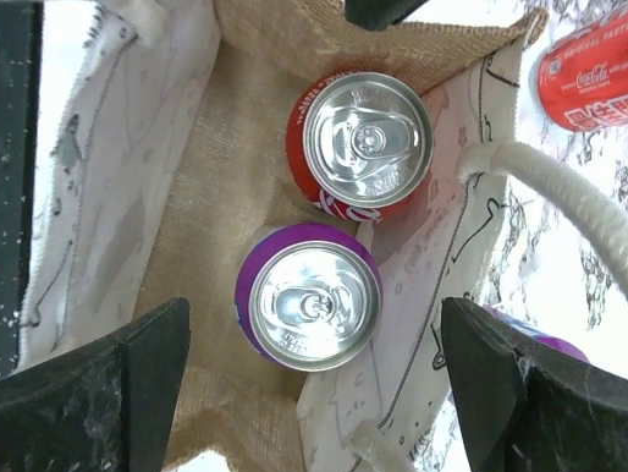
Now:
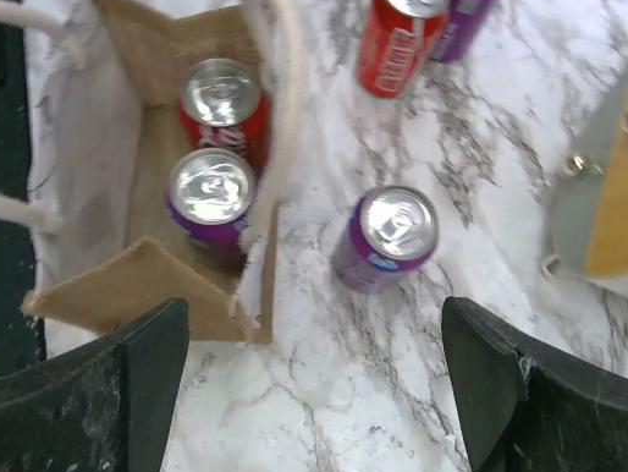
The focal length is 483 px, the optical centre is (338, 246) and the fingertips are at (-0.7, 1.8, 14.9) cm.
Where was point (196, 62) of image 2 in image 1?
[344, 72]
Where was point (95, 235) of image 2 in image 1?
[117, 266]
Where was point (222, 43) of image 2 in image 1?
[397, 55]
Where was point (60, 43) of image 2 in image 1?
[122, 9]
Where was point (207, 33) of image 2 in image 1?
[386, 42]
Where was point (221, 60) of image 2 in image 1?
[383, 78]
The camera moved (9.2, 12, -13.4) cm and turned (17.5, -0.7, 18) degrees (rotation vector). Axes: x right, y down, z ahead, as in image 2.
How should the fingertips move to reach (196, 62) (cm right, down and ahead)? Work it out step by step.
Same point in image 1: (344, 72)
Lens distortion: small
Corrected for the turn = (344, 72) rotated by (-17.5, 0.7, -18) degrees = (321, 230)
Disparity in y = 230 − 62 = 168 px
Pixels from centre = 230 − 246 = -16 px
Depth = (focal length × move down − pixels from centre × move ahead) ÷ disparity = (483 × 12 − (-16) × (-13.4)) ÷ 168 = (5796 − 214.4) ÷ 168 = 5581.6 ÷ 168 = 33.2 cm
Right of the camera ≈ -9.9 cm
Down from the camera ≈ -12.8 cm
From the fingertips = (right, down, depth) − fingertips = (-9.9, -12.8, 33.2) − (-0.7, 1.8, 14.9) = (-9.2, -14.6, 18.3) cm
Would closing now pinch that exact spot? no
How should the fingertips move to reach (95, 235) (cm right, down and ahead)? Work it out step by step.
Same point in image 1: (117, 266)
Lens distortion: small
Corrected for the turn = (117, 266) rotated by (-17.5, 0.7, -18) degrees = (148, 492)
Disparity in y = 492 − 235 = 257 px
Pixels from centre = 492 − 246 = 246 px
Depth = (focal length × move down − pixels from centre × move ahead) ÷ disparity = (483 × 12 − 246 × (-13.4)) ÷ 257 = (5796 − (-3296.4)) ÷ 257 = 9092.4 ÷ 257 = 35.4 cm
Right of the camera = (x − centre x) × depth ÷ focal length = (95 − 338) × 35.4 ÷ 483 = -17.8 cm
Down from the camera = (y − centre y) × depth ÷ focal length = (235 − 246) × 35.4 ÷ 483 = -0.8 cm
From the fingertips = (right, down, depth) − fingertips = (-17.8, -0.8, 35.4) − (-0.7, 1.8, 14.9) = (-17.1, -2.6, 20.5) cm
Would closing now pinch that exact spot? no
